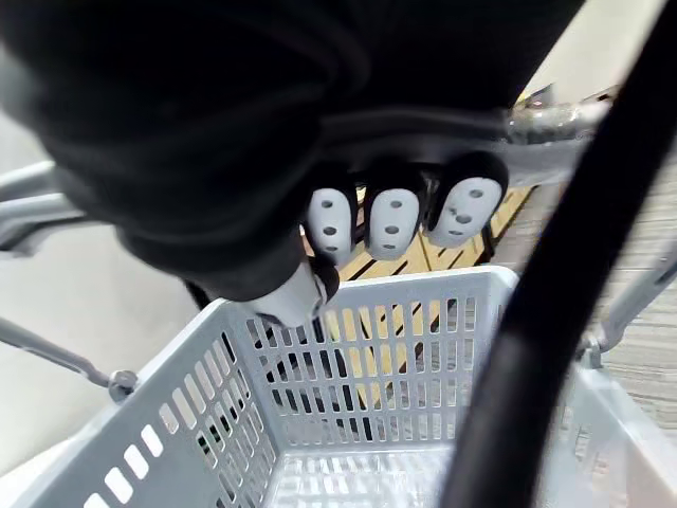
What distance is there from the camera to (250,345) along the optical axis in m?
0.316

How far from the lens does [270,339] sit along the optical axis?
32.3 cm

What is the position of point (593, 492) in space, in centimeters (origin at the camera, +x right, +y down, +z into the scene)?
(13.1, 11.2, 15.5)

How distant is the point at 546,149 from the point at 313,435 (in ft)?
1.165

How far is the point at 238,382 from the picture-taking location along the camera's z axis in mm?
307

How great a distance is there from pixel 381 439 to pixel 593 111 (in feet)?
1.143

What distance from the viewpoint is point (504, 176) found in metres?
0.074

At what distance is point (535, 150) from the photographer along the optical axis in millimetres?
73

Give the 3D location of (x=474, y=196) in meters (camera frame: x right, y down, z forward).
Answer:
(0.036, -0.017, 0.079)

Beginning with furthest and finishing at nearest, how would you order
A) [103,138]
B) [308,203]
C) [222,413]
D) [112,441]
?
[222,413], [112,441], [308,203], [103,138]

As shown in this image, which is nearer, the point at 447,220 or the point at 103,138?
the point at 103,138

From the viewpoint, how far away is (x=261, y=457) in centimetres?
32.8

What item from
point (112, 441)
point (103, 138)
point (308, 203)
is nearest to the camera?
point (103, 138)

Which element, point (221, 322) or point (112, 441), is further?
point (221, 322)

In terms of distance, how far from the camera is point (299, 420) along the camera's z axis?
1.132ft

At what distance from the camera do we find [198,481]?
0.241 meters

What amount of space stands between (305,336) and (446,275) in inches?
5.75

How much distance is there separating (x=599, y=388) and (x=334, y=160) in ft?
0.543

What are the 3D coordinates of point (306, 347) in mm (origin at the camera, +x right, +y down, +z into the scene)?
(-23, 80, 313)

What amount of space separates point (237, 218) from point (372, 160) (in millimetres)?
37

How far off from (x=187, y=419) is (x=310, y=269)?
8.25 inches

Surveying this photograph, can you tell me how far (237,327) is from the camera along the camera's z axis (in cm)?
30.9

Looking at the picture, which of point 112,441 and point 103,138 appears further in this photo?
point 112,441
